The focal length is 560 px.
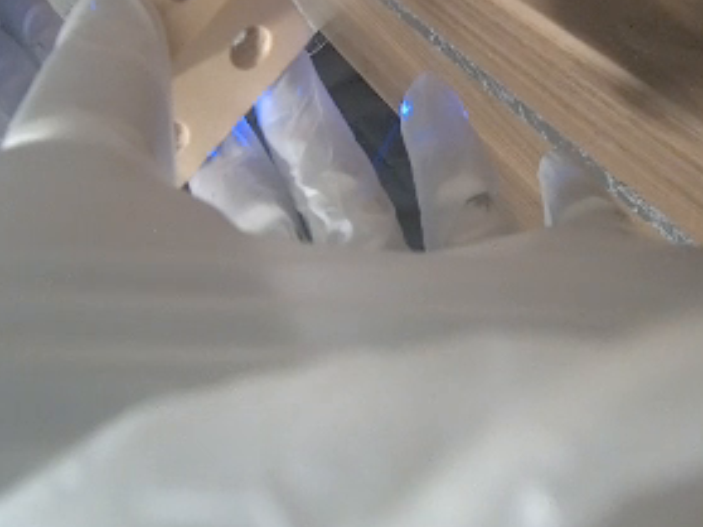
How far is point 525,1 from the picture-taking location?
221 millimetres

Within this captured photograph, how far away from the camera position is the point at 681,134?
0.189 m

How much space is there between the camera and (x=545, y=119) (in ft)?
0.932

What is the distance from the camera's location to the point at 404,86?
0.540 m

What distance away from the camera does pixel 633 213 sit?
0.868 feet

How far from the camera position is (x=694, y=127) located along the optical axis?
0.180 m

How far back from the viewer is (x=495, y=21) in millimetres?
259

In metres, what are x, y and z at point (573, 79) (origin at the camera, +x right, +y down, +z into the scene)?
(0.094, -0.072, 0.230)

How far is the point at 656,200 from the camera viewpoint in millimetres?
235

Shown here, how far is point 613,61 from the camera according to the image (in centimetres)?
19.4

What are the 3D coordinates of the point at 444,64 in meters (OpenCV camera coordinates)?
(0.064, -0.127, 0.373)
